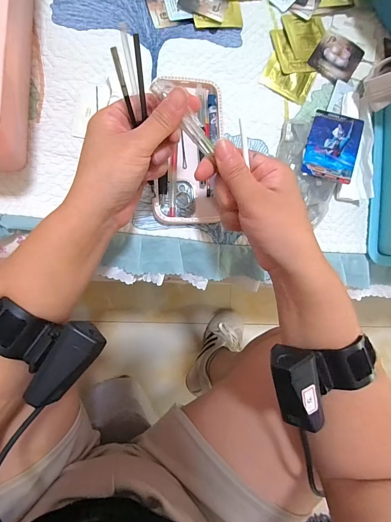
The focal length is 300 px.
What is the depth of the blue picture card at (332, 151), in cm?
36.5
